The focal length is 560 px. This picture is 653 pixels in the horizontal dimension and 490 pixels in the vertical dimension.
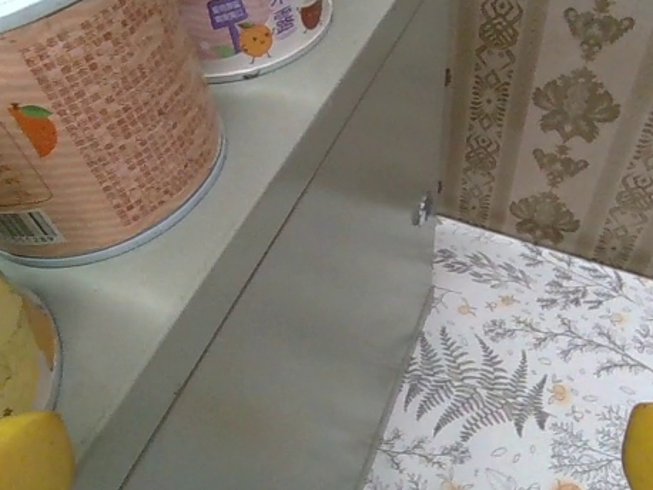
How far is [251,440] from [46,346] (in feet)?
0.29

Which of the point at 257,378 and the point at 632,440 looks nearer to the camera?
the point at 632,440

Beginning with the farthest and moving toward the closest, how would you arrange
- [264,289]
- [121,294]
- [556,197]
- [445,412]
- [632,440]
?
[556,197]
[445,412]
[264,289]
[121,294]
[632,440]

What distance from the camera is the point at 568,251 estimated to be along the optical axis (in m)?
0.56

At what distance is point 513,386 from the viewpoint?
471mm

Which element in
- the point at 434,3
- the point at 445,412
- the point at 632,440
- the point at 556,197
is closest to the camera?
the point at 632,440

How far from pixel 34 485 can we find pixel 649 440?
0.313 feet

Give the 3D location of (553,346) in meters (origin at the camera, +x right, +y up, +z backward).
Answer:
(0.201, -0.090, -0.489)

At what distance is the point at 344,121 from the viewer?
0.19 metres

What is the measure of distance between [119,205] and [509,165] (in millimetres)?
457

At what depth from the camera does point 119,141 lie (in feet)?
0.40

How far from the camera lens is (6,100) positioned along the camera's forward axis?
106mm

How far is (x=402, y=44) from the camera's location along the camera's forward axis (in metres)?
0.23

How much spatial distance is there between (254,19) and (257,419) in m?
0.13

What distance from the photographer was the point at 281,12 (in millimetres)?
173

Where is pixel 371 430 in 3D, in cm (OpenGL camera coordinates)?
(3.2, -13.3, -40.4)

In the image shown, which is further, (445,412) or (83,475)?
(445,412)

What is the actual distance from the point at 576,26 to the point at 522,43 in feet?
0.14

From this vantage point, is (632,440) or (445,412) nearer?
(632,440)

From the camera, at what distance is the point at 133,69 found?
11.8 cm

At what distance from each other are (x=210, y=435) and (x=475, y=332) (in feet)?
1.27

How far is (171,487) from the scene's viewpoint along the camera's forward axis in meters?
0.14

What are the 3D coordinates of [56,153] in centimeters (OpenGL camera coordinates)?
(-5.7, 1.9, -11.7)
